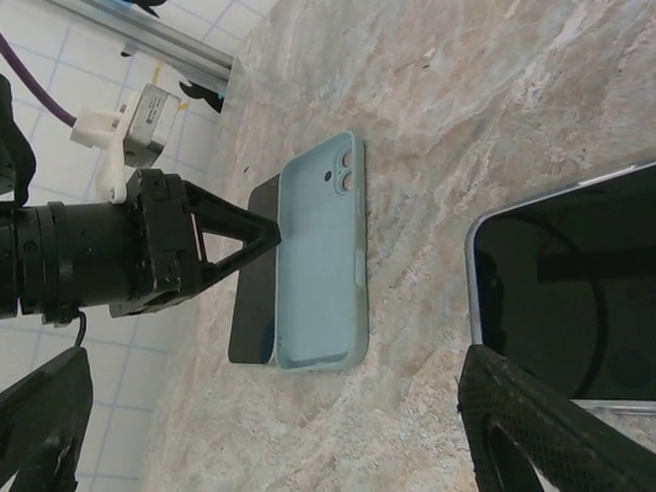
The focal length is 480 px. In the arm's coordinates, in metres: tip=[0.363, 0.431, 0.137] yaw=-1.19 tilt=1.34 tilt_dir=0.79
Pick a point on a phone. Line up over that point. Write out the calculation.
Phone: at (256, 283)
Spot straight below the gripper: (630, 438)
Gap right in the image ≈ -0.210 m
Gap up in the image ≈ 0.141 m
Image right, in the arm's axes = (cos(yaw), sin(yaw)) = (cos(-1.19), sin(-1.19)) = (0.372, -0.928)
Image up, in the arm's axes = (-sin(yaw), cos(yaw)) = (0.928, 0.372)
Move = gap right × image right + gap up × image up = -0.210 × (0.372, -0.928) + 0.141 × (0.928, 0.372) = (0.053, 0.247) m
New position = tip + move = (0.363, 0.431) + (0.053, 0.247) = (0.416, 0.678) m
Distance to move = √(0.053² + 0.247²) = 0.253 m
Already lined up (within 0.02 m)? 0.253 ≥ 0.02, so no
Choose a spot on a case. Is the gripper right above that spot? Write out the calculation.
Case: at (321, 258)
Spot straight below the gripper: (630, 438)
Gap right in the image ≈ -0.130 m
Gap up in the image ≈ 0.123 m
Image right, in the arm's axes = (cos(yaw), sin(yaw)) = (cos(-1.19), sin(-1.19)) = (0.372, -0.928)
Image up, in the arm's axes = (-sin(yaw), cos(yaw)) = (0.928, 0.372)
Move = gap right × image right + gap up × image up = -0.130 × (0.372, -0.928) + 0.123 × (0.928, 0.372) = (0.066, 0.166) m
New position = tip + move = (0.363, 0.431) + (0.066, 0.166) = (0.429, 0.597) m
Distance to move = √(0.066² + 0.166²) = 0.179 m
Lined up (within 0.02 m)? 0.179 ≥ 0.02, so no
